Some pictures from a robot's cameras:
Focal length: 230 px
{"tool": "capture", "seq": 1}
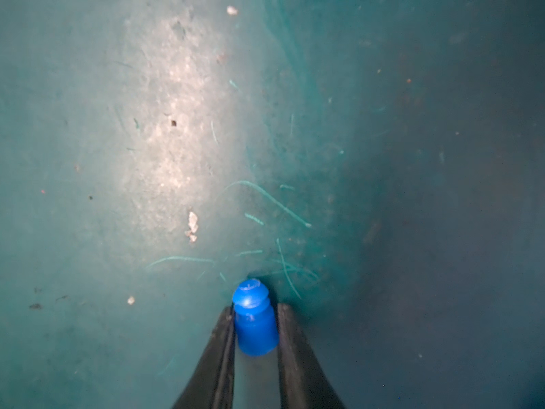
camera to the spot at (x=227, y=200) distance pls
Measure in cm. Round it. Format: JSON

{"result_cm": 9}

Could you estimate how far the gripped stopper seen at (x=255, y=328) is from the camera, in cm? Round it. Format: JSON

{"result_cm": 9}

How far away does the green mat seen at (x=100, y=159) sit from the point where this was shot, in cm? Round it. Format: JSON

{"result_cm": 9}

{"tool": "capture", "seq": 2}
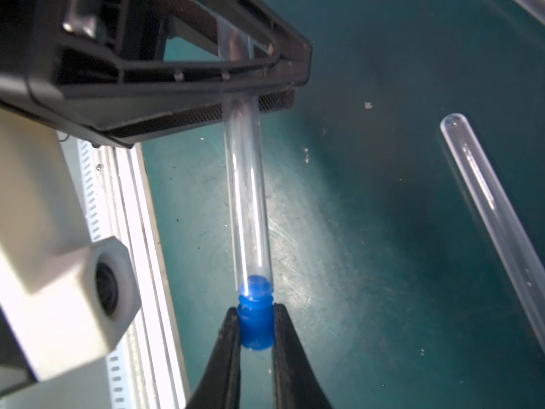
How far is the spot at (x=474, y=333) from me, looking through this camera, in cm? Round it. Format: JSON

{"result_cm": 16}

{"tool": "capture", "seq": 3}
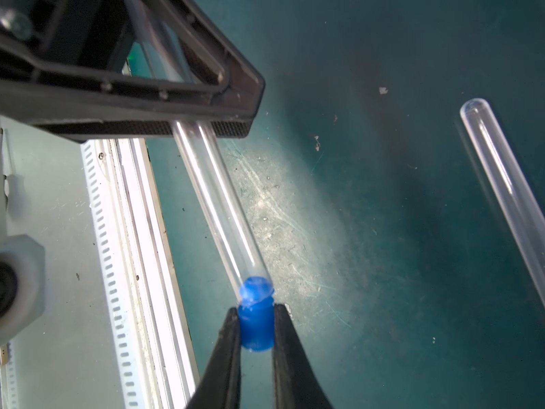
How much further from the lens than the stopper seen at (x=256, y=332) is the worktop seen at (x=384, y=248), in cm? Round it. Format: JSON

{"result_cm": 10}

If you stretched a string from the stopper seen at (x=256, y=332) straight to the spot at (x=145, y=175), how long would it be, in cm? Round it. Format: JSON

{"result_cm": 27}

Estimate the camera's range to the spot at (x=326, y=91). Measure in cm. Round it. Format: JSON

{"result_cm": 20}

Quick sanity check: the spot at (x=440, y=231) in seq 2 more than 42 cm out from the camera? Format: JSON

{"result": false}

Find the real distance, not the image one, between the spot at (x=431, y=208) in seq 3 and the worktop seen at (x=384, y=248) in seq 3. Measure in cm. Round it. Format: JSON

{"result_cm": 4}

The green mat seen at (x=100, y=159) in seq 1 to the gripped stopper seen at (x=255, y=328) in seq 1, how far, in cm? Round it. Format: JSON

{"result_cm": 9}

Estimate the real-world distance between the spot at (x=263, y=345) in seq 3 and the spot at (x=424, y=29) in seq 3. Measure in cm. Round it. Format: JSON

{"result_cm": 22}

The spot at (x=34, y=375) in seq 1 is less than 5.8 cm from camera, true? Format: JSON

{"result": false}

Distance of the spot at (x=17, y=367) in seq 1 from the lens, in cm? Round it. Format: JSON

{"result_cm": 10}

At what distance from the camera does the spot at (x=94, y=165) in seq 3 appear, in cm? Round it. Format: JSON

{"result_cm": 32}

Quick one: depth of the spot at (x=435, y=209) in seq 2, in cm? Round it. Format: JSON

{"result_cm": 17}

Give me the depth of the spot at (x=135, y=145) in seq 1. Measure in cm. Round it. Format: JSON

{"result_cm": 9}

